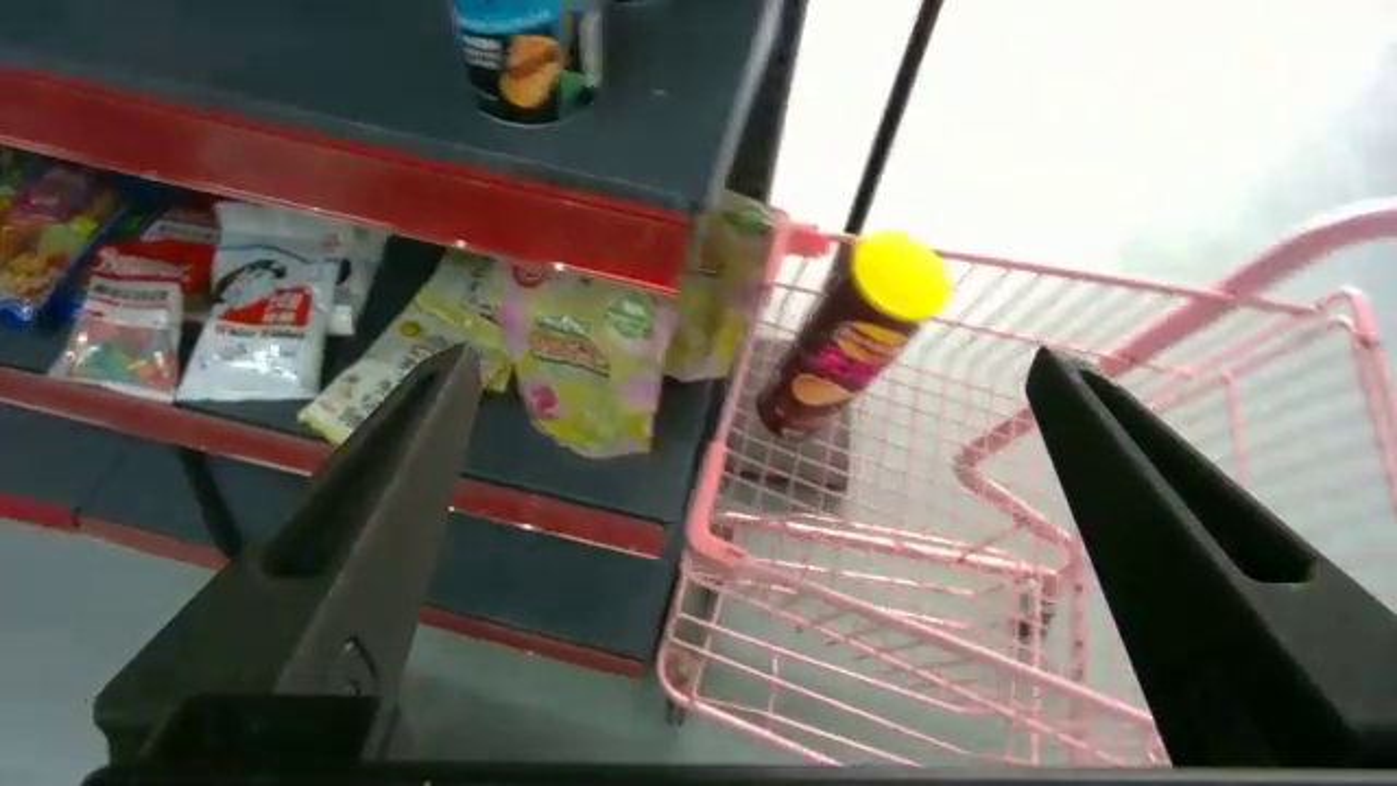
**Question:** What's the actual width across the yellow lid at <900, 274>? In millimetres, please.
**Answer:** 68

